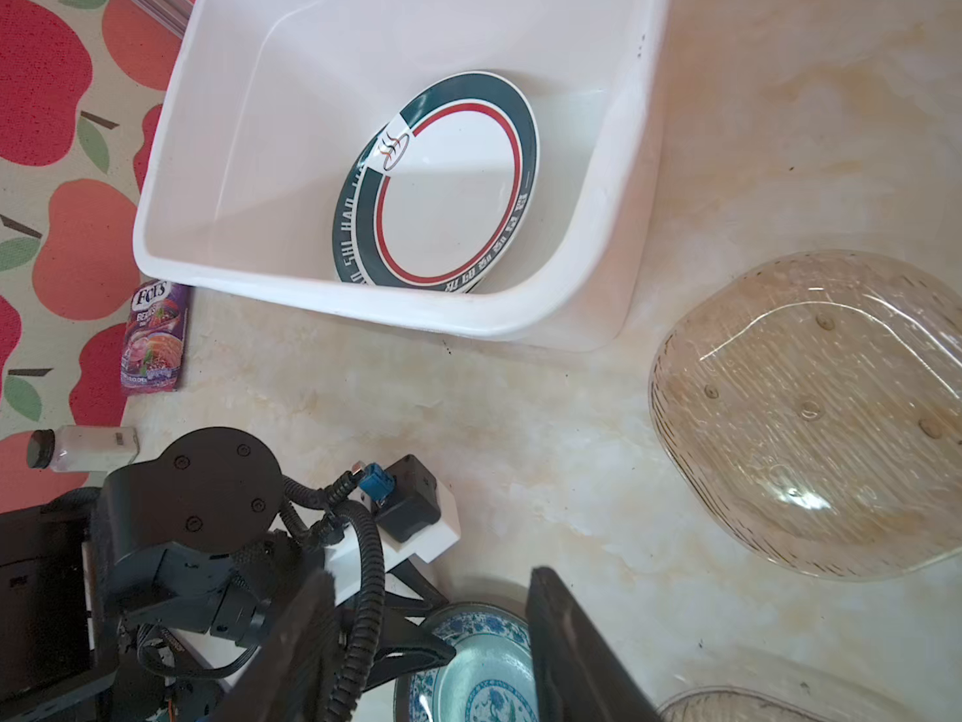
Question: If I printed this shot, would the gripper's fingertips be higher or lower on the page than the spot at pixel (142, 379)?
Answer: Lower.

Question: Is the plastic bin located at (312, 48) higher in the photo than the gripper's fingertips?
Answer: Yes.

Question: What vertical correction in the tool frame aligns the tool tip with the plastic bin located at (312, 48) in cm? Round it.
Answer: 13 cm up.

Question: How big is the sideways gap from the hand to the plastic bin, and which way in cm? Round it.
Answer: 9 cm left.

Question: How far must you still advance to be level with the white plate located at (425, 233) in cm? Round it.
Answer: 30 cm.

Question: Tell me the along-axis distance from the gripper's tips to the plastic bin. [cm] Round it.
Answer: 37 cm.

